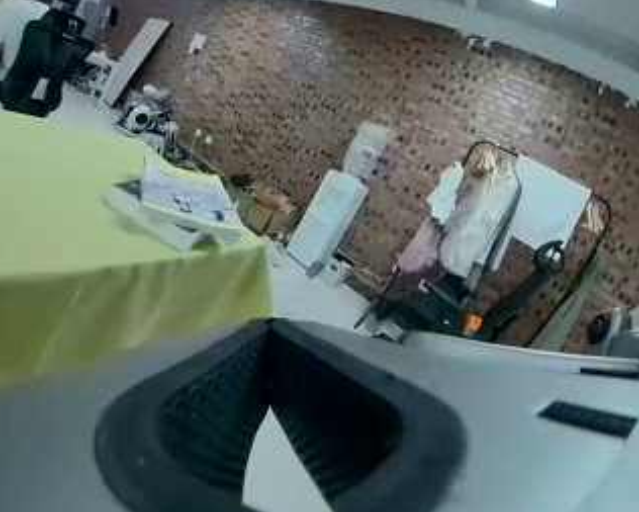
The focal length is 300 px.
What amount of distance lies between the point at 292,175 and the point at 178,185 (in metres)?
2.471

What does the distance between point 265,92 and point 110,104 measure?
9.550ft

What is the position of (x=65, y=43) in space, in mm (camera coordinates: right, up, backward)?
(-1581, 1264, -1192)

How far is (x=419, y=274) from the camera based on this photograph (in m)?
2.532

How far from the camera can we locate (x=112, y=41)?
4461 millimetres

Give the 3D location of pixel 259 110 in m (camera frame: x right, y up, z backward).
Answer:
(-0.636, 1.605, -3.079)

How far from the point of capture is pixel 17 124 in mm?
449

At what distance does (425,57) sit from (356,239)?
175.8 centimetres

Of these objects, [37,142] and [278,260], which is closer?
[37,142]

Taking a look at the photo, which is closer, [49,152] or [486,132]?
[49,152]

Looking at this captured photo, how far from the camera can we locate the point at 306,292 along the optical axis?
2.355 m

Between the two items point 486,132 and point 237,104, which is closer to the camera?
point 486,132

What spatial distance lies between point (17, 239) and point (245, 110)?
335.4cm

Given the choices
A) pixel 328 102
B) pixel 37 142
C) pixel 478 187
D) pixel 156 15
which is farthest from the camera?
pixel 156 15

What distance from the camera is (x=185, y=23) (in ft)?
11.564

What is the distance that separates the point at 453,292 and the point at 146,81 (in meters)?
5.134

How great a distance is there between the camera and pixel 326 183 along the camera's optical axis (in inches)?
97.86

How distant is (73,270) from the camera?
31.8 centimetres

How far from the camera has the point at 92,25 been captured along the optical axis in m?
4.523

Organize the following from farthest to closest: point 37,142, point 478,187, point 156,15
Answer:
point 156,15 → point 478,187 → point 37,142

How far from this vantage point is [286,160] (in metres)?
2.987

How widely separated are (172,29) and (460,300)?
5316 mm

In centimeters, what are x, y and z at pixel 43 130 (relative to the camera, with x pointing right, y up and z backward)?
(-65.9, 26.8, -50.8)
